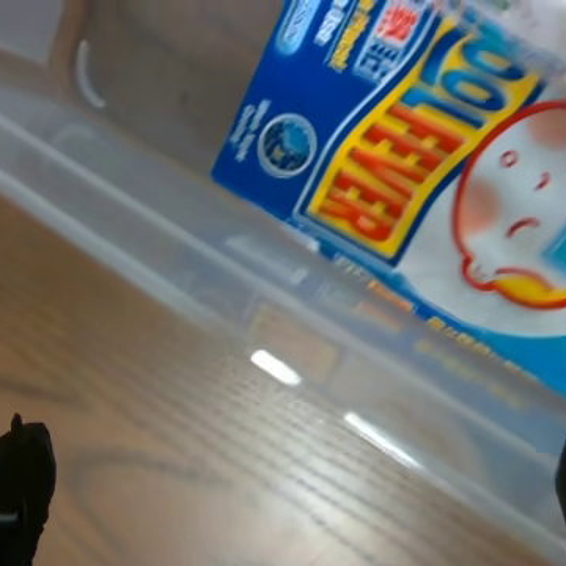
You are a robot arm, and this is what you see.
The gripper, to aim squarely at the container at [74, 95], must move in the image up.
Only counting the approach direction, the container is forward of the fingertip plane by 18.6 centimetres.
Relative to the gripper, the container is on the left.
